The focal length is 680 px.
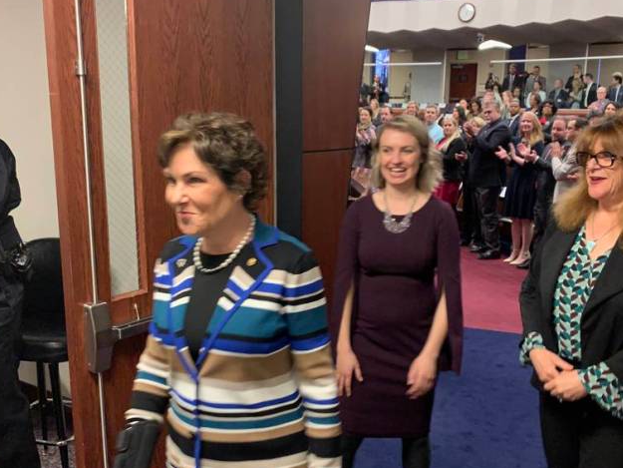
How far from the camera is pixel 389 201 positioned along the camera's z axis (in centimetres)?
239

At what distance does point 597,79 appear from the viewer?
1215cm

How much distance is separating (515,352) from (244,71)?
3.09 m

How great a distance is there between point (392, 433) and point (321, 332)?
3.63 feet

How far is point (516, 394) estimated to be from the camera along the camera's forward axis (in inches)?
154

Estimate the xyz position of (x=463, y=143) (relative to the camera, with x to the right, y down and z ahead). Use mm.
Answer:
(1787, -1067, 8015)

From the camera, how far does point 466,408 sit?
3724mm

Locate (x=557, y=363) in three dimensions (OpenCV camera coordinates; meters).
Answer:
(0.67, 0.35, 1.83)

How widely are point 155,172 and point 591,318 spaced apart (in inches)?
52.5

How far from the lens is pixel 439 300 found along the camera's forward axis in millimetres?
2322

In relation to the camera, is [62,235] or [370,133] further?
[370,133]

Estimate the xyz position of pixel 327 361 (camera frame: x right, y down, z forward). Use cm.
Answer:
(3, 27, 141)

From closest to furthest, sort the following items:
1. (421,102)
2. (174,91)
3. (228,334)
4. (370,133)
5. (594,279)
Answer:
(228,334)
(594,279)
(174,91)
(370,133)
(421,102)

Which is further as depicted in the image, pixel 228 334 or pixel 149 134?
pixel 149 134

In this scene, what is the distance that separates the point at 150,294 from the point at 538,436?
223 centimetres

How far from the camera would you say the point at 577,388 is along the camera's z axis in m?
1.74

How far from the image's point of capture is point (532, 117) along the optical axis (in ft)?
23.0

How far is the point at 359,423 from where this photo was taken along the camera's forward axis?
2366 millimetres

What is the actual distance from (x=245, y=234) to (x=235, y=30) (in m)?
1.15

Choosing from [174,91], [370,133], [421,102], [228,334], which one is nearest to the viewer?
[228,334]

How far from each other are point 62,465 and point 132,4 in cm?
204

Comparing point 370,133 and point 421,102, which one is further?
point 421,102

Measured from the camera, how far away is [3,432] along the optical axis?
2641mm
